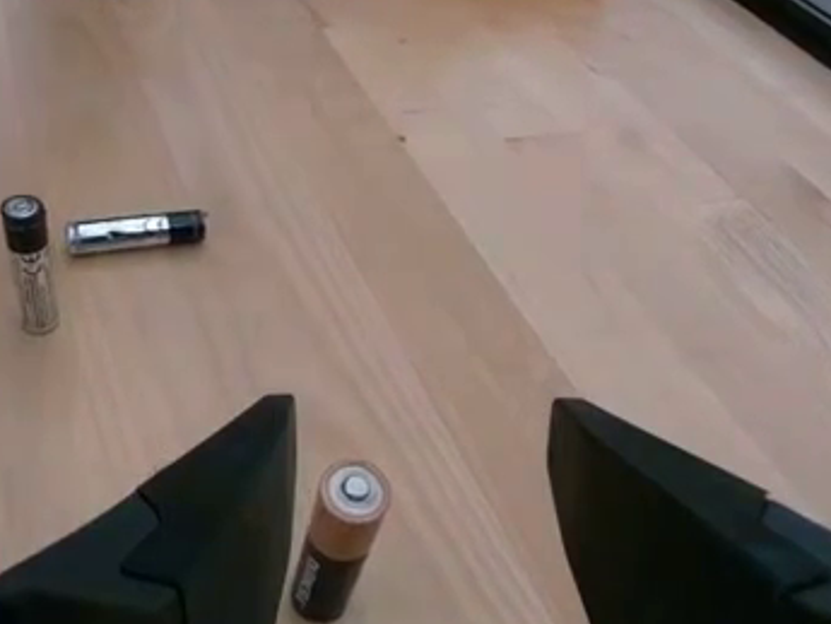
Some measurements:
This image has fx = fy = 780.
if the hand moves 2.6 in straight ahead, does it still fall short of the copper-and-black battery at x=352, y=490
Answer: No
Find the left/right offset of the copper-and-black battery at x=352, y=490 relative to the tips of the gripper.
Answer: Left by 0.4 in
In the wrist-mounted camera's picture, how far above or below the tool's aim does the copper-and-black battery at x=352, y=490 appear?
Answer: Down by 1.3 in
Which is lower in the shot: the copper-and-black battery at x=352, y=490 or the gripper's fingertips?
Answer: The copper-and-black battery at x=352, y=490
